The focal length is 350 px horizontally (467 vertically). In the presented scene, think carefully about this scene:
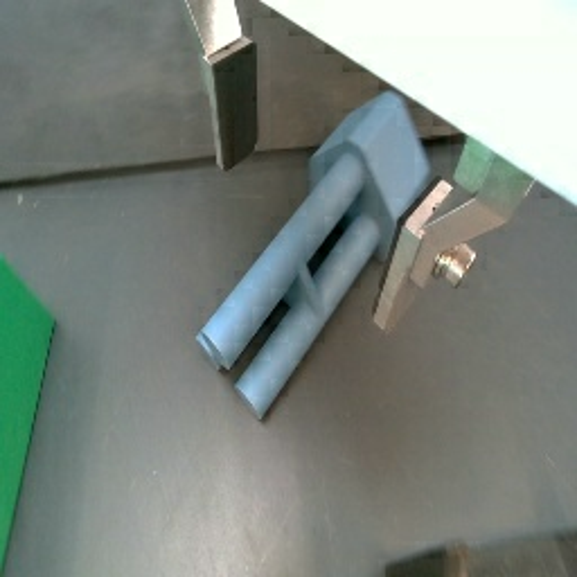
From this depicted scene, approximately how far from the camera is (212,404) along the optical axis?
0.19m

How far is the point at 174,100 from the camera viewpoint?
0.841ft

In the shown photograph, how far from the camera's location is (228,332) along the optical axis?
0.16 meters

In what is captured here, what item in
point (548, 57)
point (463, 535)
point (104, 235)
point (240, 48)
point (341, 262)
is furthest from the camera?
point (104, 235)

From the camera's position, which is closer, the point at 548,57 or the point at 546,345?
the point at 548,57

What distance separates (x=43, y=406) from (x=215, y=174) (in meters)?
0.16

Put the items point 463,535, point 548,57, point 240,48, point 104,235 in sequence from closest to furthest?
1. point 548,57
2. point 240,48
3. point 463,535
4. point 104,235

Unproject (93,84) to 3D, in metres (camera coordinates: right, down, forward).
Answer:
(-0.136, -0.112, 0.252)

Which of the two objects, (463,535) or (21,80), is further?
(21,80)

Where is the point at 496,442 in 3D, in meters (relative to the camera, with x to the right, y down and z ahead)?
(0.111, 0.059, 0.181)

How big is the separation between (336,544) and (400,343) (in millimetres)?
89

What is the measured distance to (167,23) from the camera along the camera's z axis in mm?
246

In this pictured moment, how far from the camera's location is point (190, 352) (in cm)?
20.7

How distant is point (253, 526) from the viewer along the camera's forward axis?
0.17m

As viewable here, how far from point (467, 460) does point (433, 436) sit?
18 mm

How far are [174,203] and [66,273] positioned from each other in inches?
3.14

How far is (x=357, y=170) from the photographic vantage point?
0.636 feet

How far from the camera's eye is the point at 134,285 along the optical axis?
0.23 meters

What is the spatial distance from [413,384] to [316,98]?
6.54 inches

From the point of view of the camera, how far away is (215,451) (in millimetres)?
183

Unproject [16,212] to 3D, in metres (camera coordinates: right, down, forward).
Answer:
(-0.195, -0.043, 0.257)

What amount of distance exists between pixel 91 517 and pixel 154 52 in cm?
22.4

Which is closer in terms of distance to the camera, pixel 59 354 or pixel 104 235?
pixel 59 354
